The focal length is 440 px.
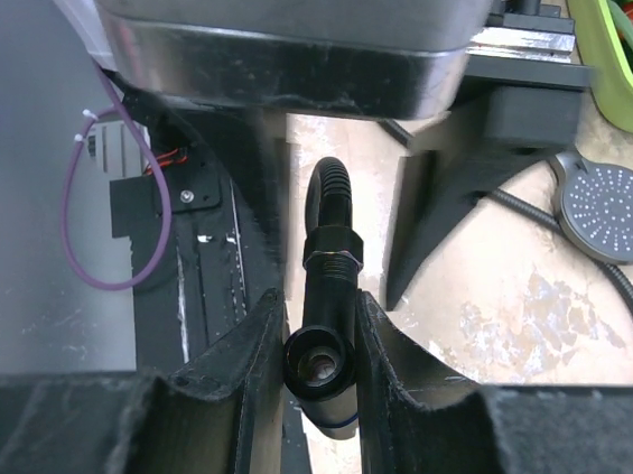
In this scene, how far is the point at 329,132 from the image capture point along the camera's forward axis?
51.1 centimetres

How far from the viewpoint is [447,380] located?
7.3 cm

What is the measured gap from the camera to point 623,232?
17.38 inches

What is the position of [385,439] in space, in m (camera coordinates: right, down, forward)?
(0.011, 0.033, 0.071)

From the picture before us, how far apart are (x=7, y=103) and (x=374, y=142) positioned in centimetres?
42.1

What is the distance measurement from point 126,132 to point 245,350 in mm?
475

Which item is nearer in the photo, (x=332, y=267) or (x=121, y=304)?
(x=332, y=267)

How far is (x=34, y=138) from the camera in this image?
1.621 ft

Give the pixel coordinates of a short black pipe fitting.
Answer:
(319,365)

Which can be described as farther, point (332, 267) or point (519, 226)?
point (519, 226)

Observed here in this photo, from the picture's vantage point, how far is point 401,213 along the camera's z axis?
0.162 m

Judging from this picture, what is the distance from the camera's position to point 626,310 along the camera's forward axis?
0.452 m

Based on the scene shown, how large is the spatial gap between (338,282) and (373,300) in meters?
0.031

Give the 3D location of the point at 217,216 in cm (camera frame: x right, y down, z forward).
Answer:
(-10.5, -2.1, 47.4)

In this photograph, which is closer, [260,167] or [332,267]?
[260,167]

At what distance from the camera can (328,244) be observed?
0.555ft

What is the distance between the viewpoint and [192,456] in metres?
0.051

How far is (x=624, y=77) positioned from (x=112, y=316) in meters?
0.579
